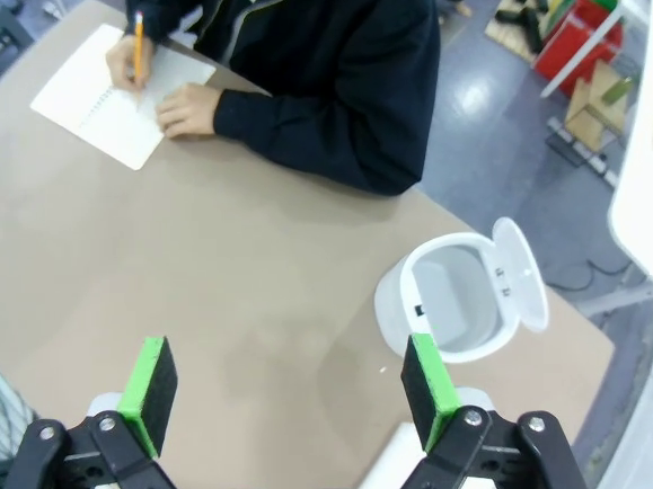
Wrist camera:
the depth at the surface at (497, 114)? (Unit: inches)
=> about 66.6 in
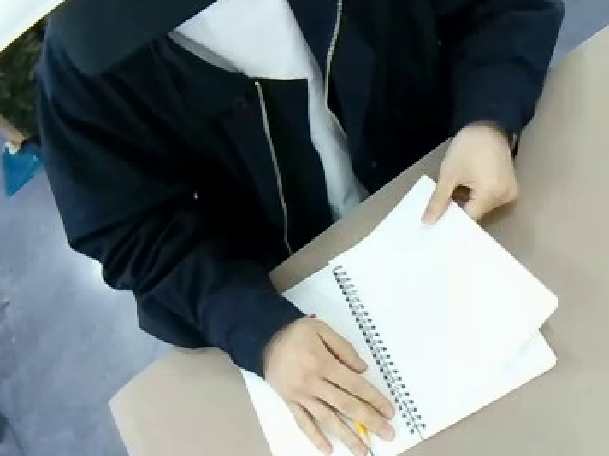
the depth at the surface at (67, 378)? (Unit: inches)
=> about 71.8 in
